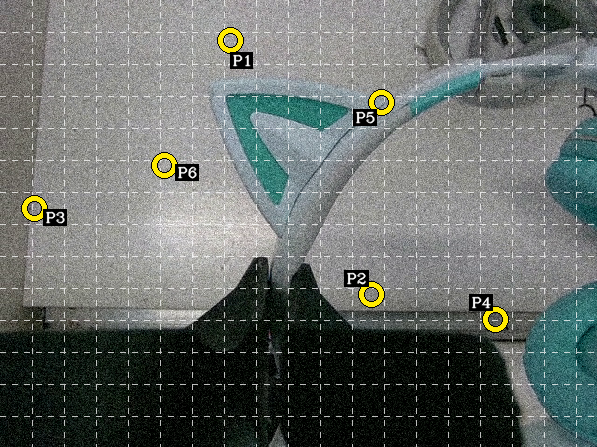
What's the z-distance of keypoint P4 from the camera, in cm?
52
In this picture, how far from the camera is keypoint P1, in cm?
52
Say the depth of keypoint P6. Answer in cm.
50
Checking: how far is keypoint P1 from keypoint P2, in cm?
41
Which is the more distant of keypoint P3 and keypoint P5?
keypoint P3
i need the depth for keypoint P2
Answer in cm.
51
